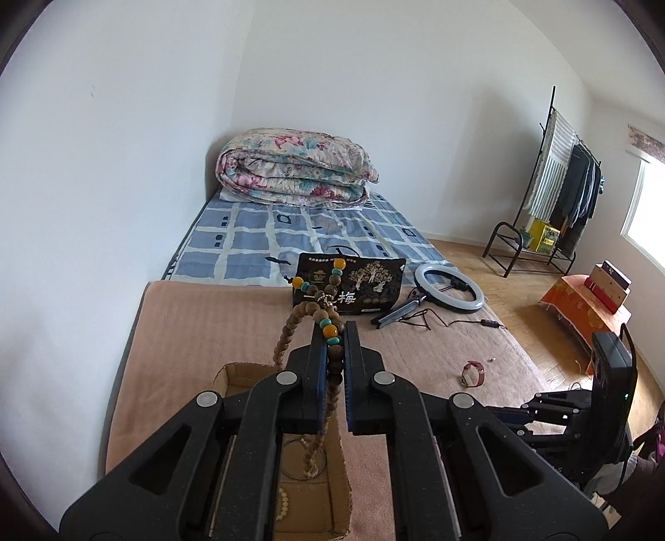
Depth to the surface at column 130, row 196, please. In centimeters, please. Roughly is fine. Number only.
Answer: 37
How far is the surface at column 163, row 278 from the surface at column 423, row 91? In centimeters, please. Roughly is fine. Number only.
Answer: 179
Does the surface at column 423, row 91 lie farther from the camera than the surface at column 163, row 278? Answer yes or no.
Answer: Yes.
